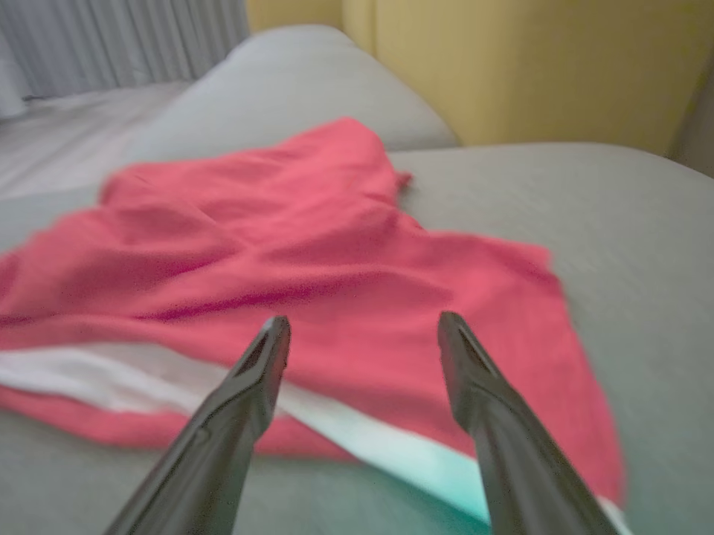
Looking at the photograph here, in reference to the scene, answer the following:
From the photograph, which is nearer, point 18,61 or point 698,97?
point 698,97

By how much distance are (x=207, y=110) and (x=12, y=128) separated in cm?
263.5

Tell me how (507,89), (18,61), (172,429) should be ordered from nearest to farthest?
(172,429) → (507,89) → (18,61)

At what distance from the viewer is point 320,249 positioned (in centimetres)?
20.4

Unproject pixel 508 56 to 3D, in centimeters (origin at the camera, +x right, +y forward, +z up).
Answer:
(20.1, 50.5, 28.1)

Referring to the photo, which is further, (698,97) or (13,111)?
(13,111)

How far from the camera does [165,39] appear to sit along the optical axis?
310.6 cm

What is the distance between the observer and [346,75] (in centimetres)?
88.8

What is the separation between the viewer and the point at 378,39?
1.38 meters

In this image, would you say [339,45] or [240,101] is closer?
[240,101]

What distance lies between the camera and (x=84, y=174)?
5.076ft

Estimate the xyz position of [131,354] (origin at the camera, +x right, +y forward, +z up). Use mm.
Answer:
(-103, 164, -40)

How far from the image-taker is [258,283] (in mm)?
183

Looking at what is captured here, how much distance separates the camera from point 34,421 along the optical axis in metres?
0.16

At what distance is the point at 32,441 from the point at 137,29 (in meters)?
3.87

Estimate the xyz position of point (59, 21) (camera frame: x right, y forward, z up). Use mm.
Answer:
(-2345, 2930, 1940)

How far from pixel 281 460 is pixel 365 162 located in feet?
0.72

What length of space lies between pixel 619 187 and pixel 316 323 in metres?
0.30

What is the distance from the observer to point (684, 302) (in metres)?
0.20

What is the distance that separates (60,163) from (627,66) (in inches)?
83.13

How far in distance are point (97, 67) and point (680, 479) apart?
163.94 inches

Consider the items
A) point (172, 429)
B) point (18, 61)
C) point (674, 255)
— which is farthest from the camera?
point (18, 61)

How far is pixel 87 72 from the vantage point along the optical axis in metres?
3.14
